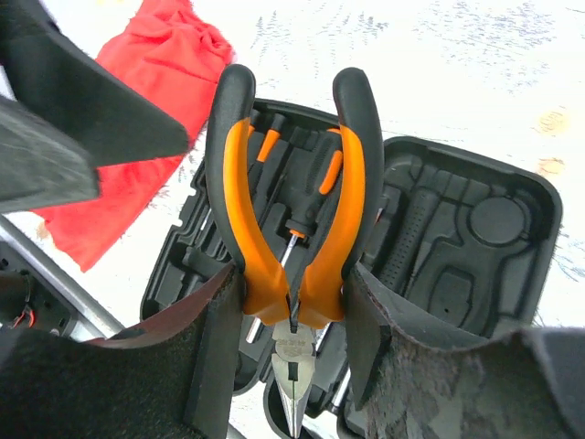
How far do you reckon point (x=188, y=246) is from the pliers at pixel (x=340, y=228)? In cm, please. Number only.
27.4
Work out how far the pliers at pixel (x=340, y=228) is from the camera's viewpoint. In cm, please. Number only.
11.9
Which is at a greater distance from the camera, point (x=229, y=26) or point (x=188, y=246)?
point (x=229, y=26)
